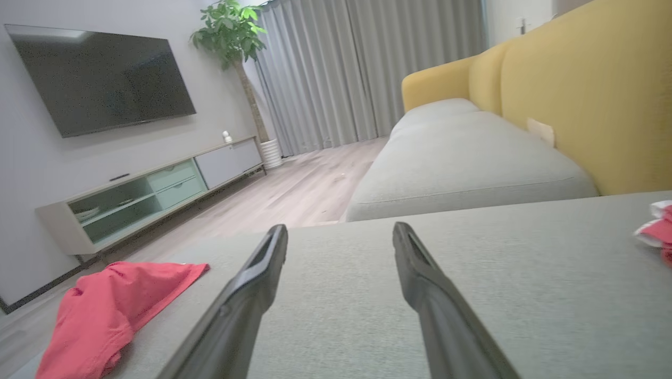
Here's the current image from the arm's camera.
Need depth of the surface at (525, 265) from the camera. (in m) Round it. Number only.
0.26
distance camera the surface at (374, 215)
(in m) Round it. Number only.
0.67
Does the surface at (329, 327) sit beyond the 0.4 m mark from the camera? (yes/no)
no
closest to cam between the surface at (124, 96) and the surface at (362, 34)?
surface at (124, 96)
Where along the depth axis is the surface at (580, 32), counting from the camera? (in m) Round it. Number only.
0.60
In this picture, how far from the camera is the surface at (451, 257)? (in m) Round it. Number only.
0.30
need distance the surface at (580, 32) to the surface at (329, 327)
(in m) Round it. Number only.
0.83
